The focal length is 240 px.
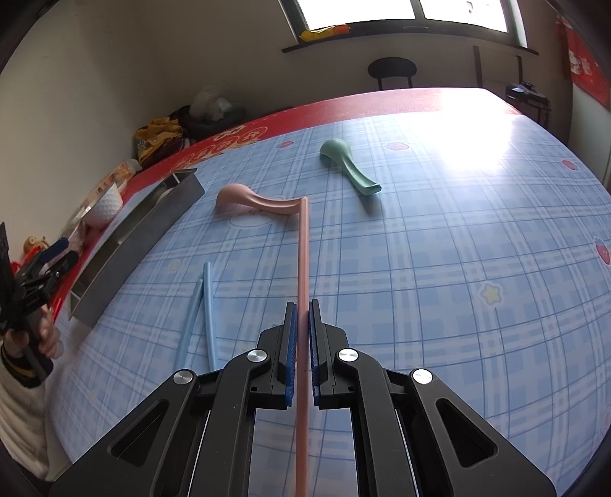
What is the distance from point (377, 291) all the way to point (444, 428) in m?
0.105

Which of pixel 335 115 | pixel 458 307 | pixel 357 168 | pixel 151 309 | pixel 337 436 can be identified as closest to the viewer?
pixel 337 436

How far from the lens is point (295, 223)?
0.691 feet

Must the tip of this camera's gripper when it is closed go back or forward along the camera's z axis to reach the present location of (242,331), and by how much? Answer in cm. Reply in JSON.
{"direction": "forward", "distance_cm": 2.5}

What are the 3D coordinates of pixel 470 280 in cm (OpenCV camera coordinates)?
(10.8, 1.7, 12.2)

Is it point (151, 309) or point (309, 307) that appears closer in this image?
point (309, 307)

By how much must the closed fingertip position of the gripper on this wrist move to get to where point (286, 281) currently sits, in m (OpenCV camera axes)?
(-0.012, -0.016, 0.042)

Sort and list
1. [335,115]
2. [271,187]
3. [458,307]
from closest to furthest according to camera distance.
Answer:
[458,307] → [271,187] → [335,115]

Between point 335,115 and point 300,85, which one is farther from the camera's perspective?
point 300,85

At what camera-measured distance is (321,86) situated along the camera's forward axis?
1010 millimetres

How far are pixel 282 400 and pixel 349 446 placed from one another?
0.207 ft

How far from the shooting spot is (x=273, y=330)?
0.098 m

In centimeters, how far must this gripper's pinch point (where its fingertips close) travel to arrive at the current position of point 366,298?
4.2

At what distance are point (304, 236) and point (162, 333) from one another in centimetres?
15.0

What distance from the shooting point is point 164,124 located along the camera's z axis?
0.890 m

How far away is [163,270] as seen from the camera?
23.5 cm

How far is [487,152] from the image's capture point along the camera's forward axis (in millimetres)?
195

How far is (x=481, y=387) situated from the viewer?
81mm

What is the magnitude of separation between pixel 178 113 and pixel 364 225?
1303 millimetres

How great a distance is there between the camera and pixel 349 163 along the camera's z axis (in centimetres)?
23.6

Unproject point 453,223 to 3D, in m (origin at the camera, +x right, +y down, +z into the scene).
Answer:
(0.117, -0.024, 0.155)

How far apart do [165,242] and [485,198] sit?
1.198 feet

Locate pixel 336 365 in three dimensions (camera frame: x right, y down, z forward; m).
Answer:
(0.012, 0.038, 0.075)

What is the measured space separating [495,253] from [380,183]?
126 mm

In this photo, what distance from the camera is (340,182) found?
23.3cm

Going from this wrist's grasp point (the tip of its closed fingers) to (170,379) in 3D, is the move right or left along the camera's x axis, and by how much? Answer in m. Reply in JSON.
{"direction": "left", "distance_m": 0.044}
